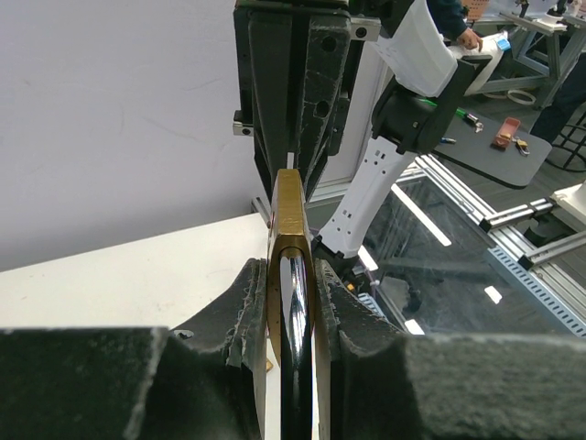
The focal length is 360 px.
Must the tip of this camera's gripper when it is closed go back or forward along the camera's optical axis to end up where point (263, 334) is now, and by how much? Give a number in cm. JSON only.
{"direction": "back", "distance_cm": 4.7}

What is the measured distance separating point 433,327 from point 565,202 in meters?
0.557

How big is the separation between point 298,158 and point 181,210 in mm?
659

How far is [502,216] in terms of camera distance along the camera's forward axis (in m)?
0.883

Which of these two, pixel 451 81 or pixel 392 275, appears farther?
pixel 392 275

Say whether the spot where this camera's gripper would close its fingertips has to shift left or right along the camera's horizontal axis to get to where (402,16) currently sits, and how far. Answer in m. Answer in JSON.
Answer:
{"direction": "right", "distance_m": 0.094}

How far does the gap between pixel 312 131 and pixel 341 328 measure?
148mm

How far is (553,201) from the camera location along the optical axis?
939 mm

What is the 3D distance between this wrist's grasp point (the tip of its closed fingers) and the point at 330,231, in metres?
0.437

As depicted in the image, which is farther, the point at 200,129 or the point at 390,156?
the point at 200,129

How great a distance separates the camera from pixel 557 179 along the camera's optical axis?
2.452 metres

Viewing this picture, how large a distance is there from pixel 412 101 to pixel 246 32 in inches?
13.13

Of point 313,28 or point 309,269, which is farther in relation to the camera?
point 313,28

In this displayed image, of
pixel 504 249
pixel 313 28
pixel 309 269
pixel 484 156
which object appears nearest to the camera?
pixel 309 269

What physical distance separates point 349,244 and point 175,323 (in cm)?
33.7

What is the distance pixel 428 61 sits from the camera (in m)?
0.406

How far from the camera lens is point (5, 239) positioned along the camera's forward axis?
684mm

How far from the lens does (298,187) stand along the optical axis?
139 millimetres

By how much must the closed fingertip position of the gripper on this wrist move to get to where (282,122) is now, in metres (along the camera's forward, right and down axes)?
(0.053, -0.006, -0.075)

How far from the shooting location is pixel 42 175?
63.2 centimetres

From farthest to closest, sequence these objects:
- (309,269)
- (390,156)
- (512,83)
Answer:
(512,83) > (390,156) > (309,269)

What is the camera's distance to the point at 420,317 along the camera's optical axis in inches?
27.08

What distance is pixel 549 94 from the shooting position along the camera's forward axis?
300.9cm

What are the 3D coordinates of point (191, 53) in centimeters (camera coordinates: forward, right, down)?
(59.8, -17.1, -28.5)

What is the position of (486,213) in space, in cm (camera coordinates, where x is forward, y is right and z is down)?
(91.3, 49.5, -2.7)

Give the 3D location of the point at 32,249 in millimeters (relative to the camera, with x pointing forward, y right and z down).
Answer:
(721, -530, 53)

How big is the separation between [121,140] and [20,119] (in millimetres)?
148
